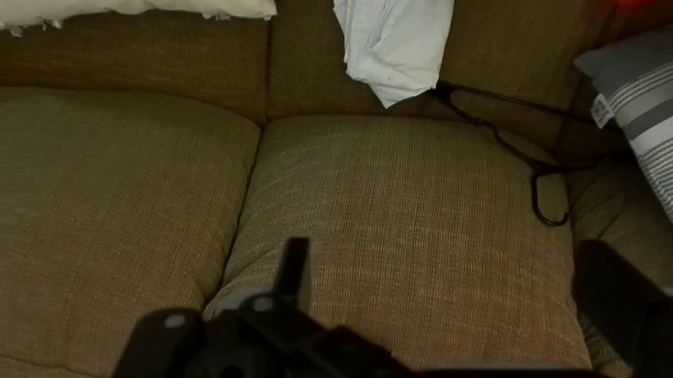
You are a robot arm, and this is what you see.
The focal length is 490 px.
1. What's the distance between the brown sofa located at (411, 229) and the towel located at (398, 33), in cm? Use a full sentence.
As the crow flies, the brown sofa located at (411, 229) to the towel located at (398, 33) is 30 centimeters.
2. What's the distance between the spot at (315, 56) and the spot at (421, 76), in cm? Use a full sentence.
As the crow flies, the spot at (315, 56) to the spot at (421, 76) is 18 centimeters.
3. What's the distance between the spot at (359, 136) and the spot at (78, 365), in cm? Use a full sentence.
As the crow flies, the spot at (359, 136) to the spot at (78, 365) is 50 centimeters.
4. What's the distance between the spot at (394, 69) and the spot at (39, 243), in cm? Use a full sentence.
As the crow flies, the spot at (394, 69) to the spot at (39, 243) is 55 centimeters.
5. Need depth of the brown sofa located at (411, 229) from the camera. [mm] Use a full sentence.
The brown sofa located at (411, 229) has a depth from the camera of 652 millimeters.
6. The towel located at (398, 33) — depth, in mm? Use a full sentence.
The range from the camera to the towel located at (398, 33) is 730 millimeters.
